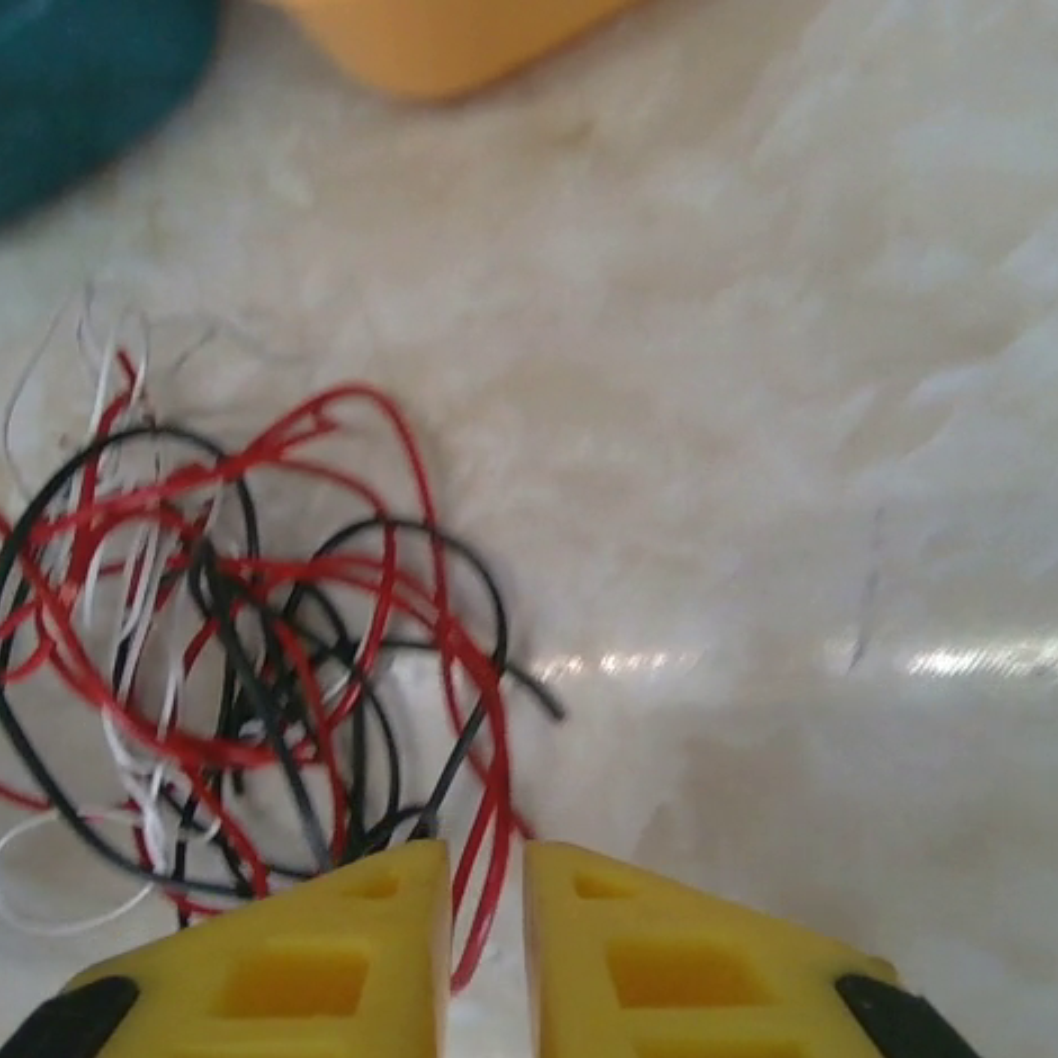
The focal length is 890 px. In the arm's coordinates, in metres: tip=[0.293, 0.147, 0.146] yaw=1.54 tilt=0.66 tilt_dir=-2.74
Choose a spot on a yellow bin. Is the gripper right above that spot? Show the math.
Yellow bin: at (433, 50)
Spot straight below the gripper: (649, 761)
Error right in the image ≈ -0.042 m
Error up in the image ≈ 0.175 m
Image right, in the arm's axes = (cos(yaw), sin(yaw)) = (cos(1.54), sin(1.54)) = (0.031, 1.000)
Image up, in the arm's axes = (-sin(yaw), cos(yaw)) = (-1.000, 0.031)
Move = error right · image right + error up · image up = -0.042 · (0.031, 1.000) + 0.175 · (-1.000, 0.031) = (-0.176, -0.037) m
Goal = tip + move = (0.293, 0.147) + (-0.176, -0.037) = (0.117, 0.110) m
Distance to move = √((-0.176)² + (-0.037)²) = 0.180 m
Lined up (within 0.02 m)? 0.180 ≥ 0.02, so no
